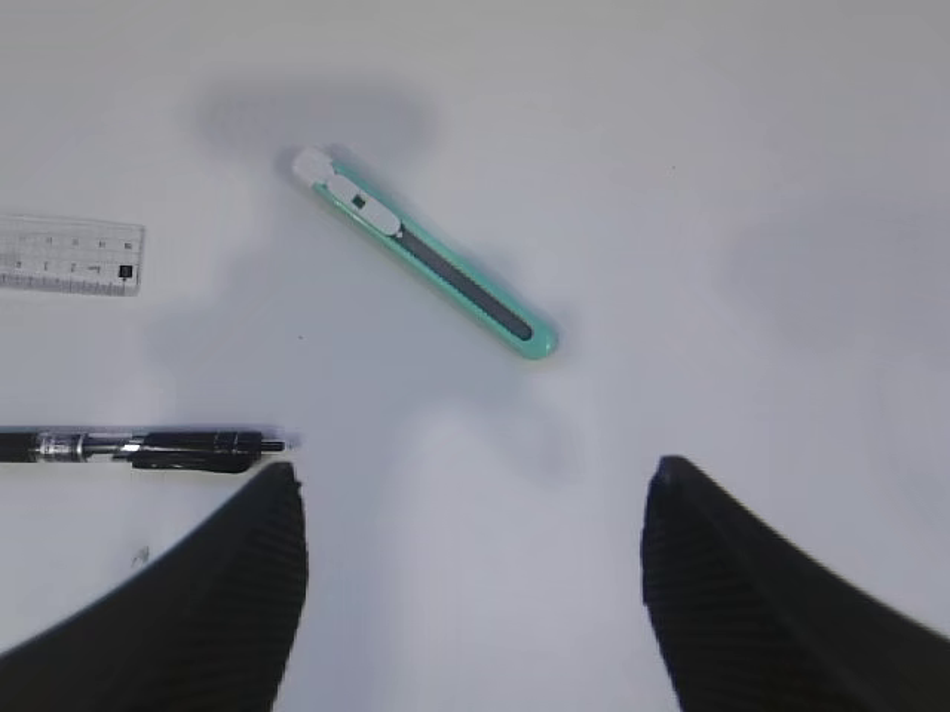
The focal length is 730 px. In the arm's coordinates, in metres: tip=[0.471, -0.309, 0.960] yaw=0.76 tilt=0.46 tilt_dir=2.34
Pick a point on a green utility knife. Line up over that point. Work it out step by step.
Green utility knife: at (472, 289)
Spot straight below the gripper: (464, 403)
Gap right in the image ≈ 0.004 m
Gap up in the image ≈ 0.045 m
Image right, in the arm's axes = (cos(yaw), sin(yaw)) = (cos(0.76), sin(0.76)) = (0.725, 0.689)
Image up, in the arm's axes = (-sin(yaw), cos(yaw)) = (-0.689, 0.725)
Move = gap right × image right + gap up × image up = 0.004 × (0.725, 0.689) + 0.045 × (-0.689, 0.725) = (-0.028, 0.035) m
Target = tip + move = (0.471, -0.309) + (-0.028, 0.035) = (0.443, -0.274) m
Length of the move = √((-0.028)² + 0.035²) = 0.045 m
Lined up already (within 0.02 m)? 0.045 ≥ 0.02, so no
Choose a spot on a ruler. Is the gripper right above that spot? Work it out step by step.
Ruler: at (48, 252)
Spot straight below the gripper: (464, 403)
Gap right in the image ≈ -0.168 m
Gap up in the image ≈ 0.061 m
Image right, in the arm's axes = (cos(yaw), sin(yaw)) = (cos(0.76), sin(0.76)) = (0.725, 0.689)
Image up, in the arm's axes = (-sin(yaw), cos(yaw)) = (-0.689, 0.725)
Move = gap right × image right + gap up × image up = -0.168 × (0.725, 0.689) + 0.061 × (-0.689, 0.725) = (-0.164, -0.072) m
Target = tip + move = (0.471, -0.309) + (-0.164, -0.072) = (0.307, -0.381) m
Length of the move = √((-0.164)² + (-0.072)²) = 0.179 m
Lined up (within 0.02 m)? 0.179 ≥ 0.02, so no
